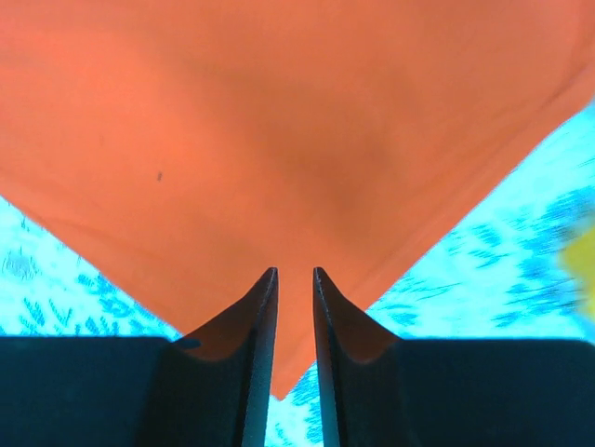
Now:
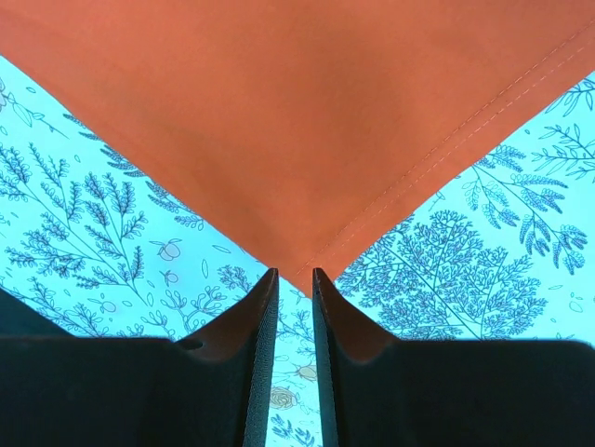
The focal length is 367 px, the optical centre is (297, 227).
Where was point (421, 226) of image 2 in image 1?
hidden
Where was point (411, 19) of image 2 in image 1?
[288, 218]
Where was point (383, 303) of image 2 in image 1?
[309, 402]
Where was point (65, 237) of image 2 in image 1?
hidden
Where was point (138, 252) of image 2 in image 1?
hidden
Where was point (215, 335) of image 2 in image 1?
on the gripper
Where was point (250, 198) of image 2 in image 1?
hidden
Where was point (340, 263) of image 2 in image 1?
hidden
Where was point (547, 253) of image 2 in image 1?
hidden
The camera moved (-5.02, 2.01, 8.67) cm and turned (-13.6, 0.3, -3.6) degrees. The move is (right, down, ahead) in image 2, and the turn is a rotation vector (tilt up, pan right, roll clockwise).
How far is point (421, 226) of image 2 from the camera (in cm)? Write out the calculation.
In image 1: hidden, so can't triangulate
Depth ~ 19.3 cm
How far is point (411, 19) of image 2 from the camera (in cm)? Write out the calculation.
In image 1: (288, 218)
Lens distortion: small
Corrected for the turn = (288, 218) rotated by (13.6, -0.3, 3.6) degrees = (289, 128)
Shift in x = 289 - 411 = -122 px
Pixels from centre = 289 - 297 = -8 px
Depth = (focal length * move right - pixels from centre * move ahead) / shift = (367 * (-5.02) - (-8) * 8.67) / (-122) = (-1842.34 - (-69.36)) / (-122) = -1772.98 / (-122) = 14.5 cm
